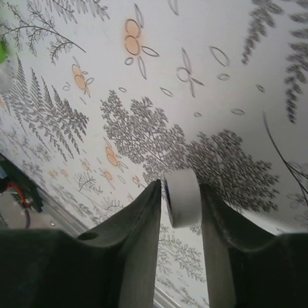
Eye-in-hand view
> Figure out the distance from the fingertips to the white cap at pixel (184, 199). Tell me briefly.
My estimate: 0.018 metres.
